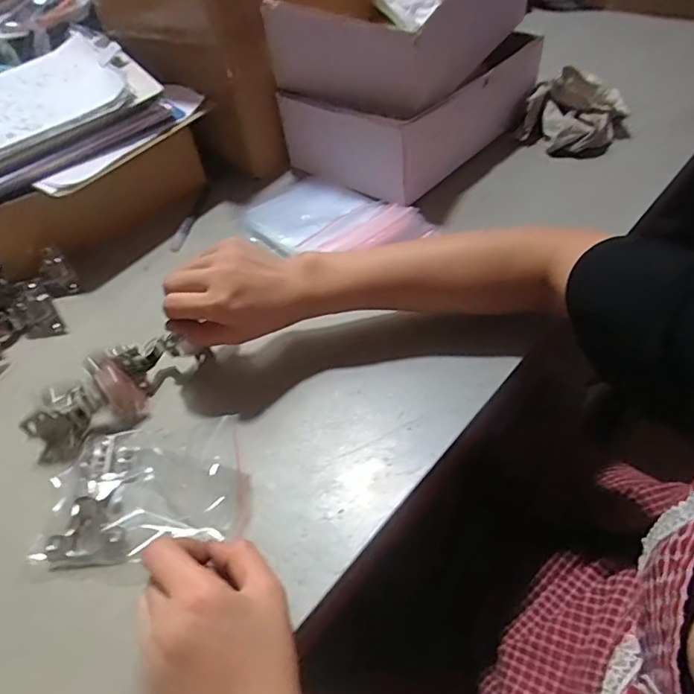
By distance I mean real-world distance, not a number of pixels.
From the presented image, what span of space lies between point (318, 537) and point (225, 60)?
534 mm

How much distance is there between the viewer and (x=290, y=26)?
0.593 meters

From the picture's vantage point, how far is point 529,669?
18.40 inches

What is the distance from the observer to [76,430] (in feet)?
1.471

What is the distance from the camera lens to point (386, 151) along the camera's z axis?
2.036ft

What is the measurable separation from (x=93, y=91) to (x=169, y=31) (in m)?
0.127

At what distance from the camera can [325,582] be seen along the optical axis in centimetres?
36.1

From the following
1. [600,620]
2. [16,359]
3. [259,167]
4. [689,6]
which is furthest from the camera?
[689,6]

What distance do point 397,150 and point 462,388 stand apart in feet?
0.990

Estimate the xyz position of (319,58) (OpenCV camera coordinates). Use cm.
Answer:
(-3.1, -33.1, 61.0)

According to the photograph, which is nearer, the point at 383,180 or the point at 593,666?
the point at 593,666

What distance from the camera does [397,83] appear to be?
1.956 ft

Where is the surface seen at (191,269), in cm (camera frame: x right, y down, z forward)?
(-12.6, -6.2, 43.2)

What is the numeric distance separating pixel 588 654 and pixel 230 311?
389 mm

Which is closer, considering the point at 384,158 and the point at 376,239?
the point at 376,239

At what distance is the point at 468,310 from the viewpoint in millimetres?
487

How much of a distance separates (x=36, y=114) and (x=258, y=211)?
0.262 meters

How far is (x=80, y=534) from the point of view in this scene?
0.391 m

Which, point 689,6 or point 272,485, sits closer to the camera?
point 272,485

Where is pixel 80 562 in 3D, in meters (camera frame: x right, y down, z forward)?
(-0.191, 0.155, 0.382)

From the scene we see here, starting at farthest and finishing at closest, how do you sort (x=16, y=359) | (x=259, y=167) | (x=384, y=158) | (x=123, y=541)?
(x=259, y=167) > (x=384, y=158) > (x=16, y=359) > (x=123, y=541)

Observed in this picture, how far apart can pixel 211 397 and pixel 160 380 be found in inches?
1.94

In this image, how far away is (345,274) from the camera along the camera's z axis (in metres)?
0.457
